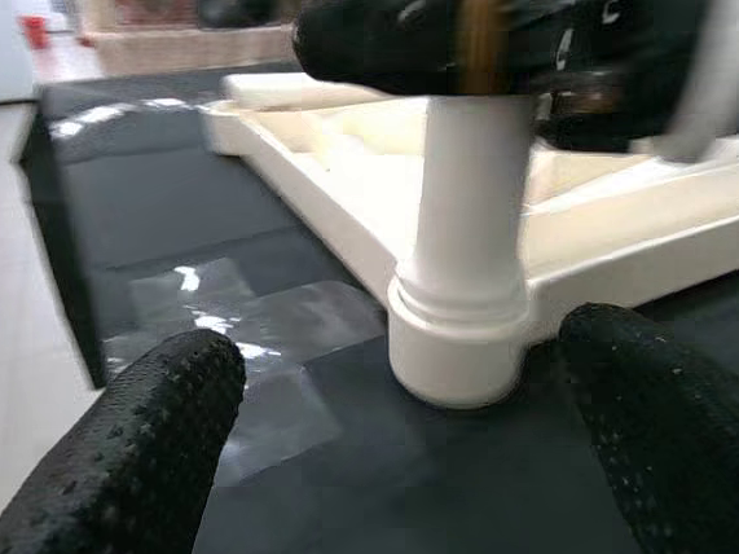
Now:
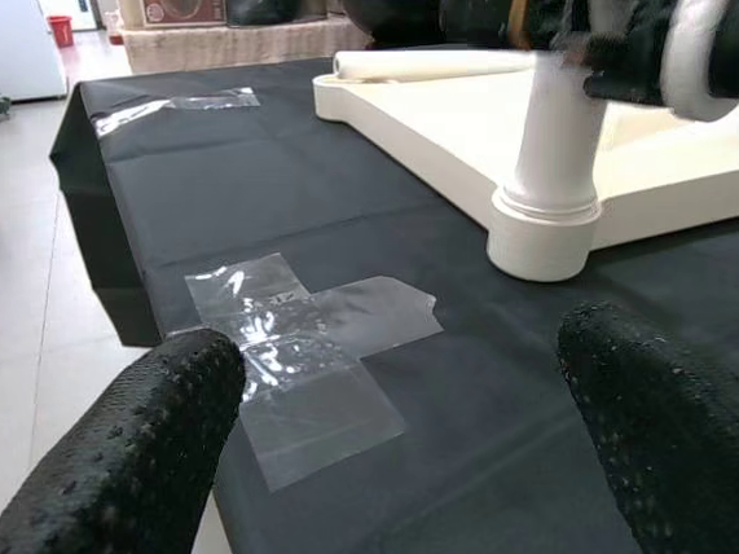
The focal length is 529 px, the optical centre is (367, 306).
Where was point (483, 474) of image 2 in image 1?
[413, 478]
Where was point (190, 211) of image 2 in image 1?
[142, 215]
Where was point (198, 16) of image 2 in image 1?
[169, 18]
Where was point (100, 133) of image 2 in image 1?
[54, 136]
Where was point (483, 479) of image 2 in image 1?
[412, 483]
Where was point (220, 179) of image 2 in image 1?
[176, 182]
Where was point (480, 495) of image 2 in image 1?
[408, 499]
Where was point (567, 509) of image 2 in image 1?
[494, 511]
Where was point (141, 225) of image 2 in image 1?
[91, 230]
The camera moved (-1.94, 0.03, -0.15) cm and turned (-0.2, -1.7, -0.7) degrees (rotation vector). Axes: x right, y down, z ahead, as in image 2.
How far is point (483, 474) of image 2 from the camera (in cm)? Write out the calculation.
Match in image 1: (413, 478)
Lens distortion: small
Corrected for the turn = (413, 478) rotated by (0.2, 1.7, 0.7) degrees = (427, 477)
Shift in x = 427 − 483 = -56 px
Pixels from centre = 427 − 367 = 60 px
Depth = (focal length × move right − pixels from centre × move ahead) / shift = (529 × (-1.94) − 60 × (-0.15)) / (-56) = (-1026.26 − (-9)) / (-56) = -1017.26 / (-56) = 18.2 cm
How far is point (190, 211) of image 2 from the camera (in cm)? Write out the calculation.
Match in image 1: (142, 215)
Lens distortion: small
Corrected for the turn = (142, 215) rotated by (0.2, 1.7, 0.7) degrees = (161, 212)
Shift in x = 161 − 190 = -29 px
Pixels from centre = 161 − 367 = -206 px
Depth = (focal length × move right − pixels from centre × move ahead) / shift = (529 × (-1.94) − (-206) × (-0.15)) / (-29) = (-1026.26 − 30.9) / (-29) = -1057.16 / (-29) = 36.5 cm
